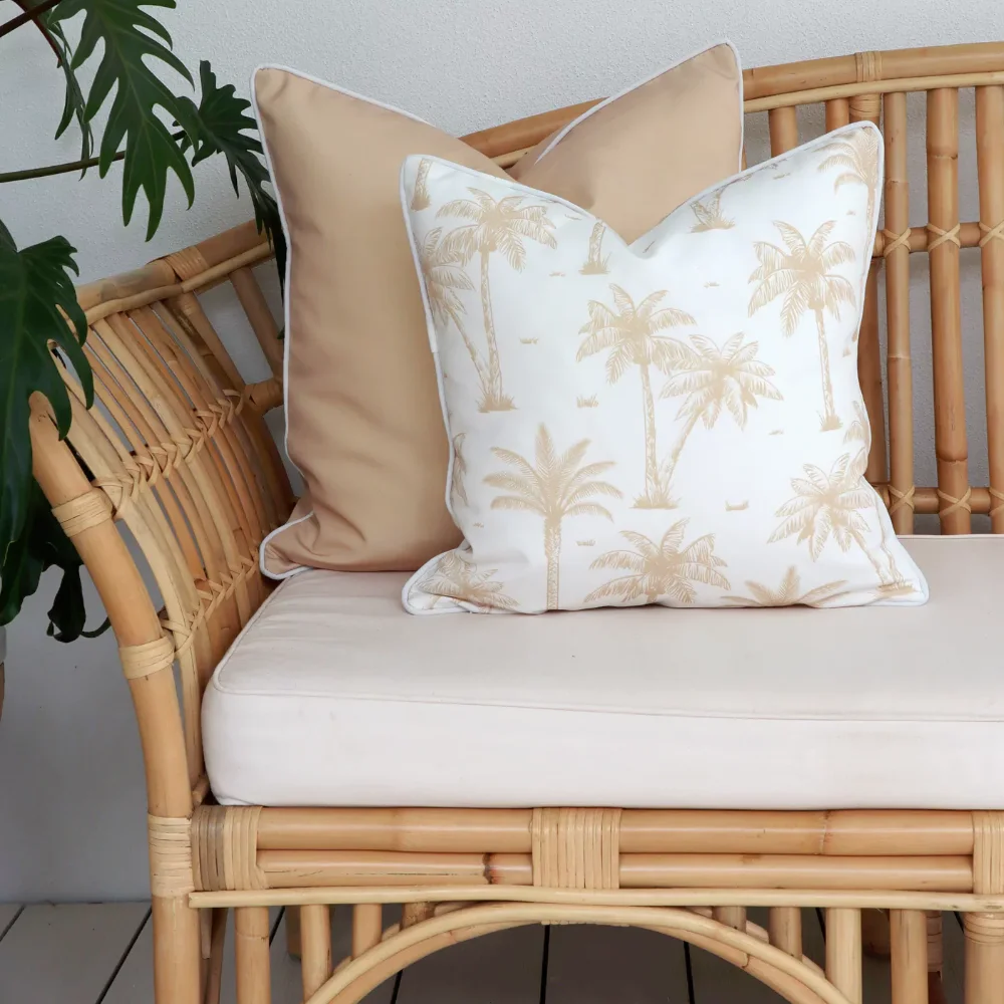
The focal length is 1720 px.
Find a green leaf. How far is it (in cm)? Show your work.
Pixel: (236, 148)
Edges: (200, 63), (284, 276)
Apparent size = √((284 − 200)² + (276 − 63)²) = 229 px
Real size ≈ 26.9 cm
Distance from the camera = focal length × real size / apparent size = 1720 × 26.9 / 229 = 202.0 cm
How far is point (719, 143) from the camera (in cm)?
190.9
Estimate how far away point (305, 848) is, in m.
1.63
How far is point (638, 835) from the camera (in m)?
1.60
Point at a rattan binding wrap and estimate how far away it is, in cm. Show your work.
Pixel: (575, 847)
Edges: (531, 843), (619, 852)
Apparent size = √((619 − 531)² + (852 − 843)²) = 88 px
Real size ≈ 8.3 cm
Distance from the camera = focal length × real size / apparent size = 1720 × 8.3 / 88 = 162.2 cm
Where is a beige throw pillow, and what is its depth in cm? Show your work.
Pixel: (381, 296)
Edges: (264, 569), (722, 43)
Apparent size = √((722 − 264)² + (569 − 43)²) = 697 px
Real size ≈ 76.9 cm
Distance from the camera = focal length × real size / apparent size = 1720 × 76.9 / 697 = 189.8 cm
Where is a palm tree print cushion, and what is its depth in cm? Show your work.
Pixel: (655, 393)
Edges: (430, 340), (867, 437)
Apparent size = √((867 − 430)² + (437 − 340)²) = 448 px
Real size ≈ 44.7 cm
Distance from the camera = focal length × real size / apparent size = 1720 × 44.7 / 448 = 171.6 cm
